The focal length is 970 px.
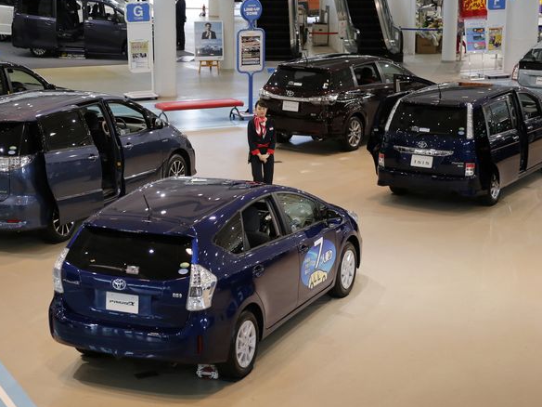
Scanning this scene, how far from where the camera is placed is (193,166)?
13004mm

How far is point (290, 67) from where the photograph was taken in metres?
16.1

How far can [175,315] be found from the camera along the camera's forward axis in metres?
6.70

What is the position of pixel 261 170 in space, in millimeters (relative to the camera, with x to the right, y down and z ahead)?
(-123, -415, 12218)

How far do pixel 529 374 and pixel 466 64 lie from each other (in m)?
22.4

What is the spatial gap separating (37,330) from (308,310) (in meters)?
2.37

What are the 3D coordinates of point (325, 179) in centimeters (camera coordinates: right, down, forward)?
(78, -34, 1403)

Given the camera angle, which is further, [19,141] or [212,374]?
[19,141]

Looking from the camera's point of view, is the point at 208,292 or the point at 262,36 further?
the point at 262,36

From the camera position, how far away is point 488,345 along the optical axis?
26.0 ft

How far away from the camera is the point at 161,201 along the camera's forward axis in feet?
24.7

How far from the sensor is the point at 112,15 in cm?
2751

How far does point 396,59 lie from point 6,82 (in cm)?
1674

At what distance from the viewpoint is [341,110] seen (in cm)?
1571

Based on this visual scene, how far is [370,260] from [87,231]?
394 centimetres

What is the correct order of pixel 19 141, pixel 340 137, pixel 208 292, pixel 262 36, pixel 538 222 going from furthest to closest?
pixel 262 36, pixel 340 137, pixel 538 222, pixel 19 141, pixel 208 292

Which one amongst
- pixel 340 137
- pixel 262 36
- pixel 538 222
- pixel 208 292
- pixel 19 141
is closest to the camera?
pixel 208 292

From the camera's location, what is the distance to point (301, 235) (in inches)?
317

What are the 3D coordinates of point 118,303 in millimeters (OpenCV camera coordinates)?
(-1073, 702, 6809)

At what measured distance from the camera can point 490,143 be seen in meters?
12.1

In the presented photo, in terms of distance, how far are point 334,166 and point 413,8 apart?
17.6m

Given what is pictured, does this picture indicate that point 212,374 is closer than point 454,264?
Yes

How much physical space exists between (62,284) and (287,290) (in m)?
1.81
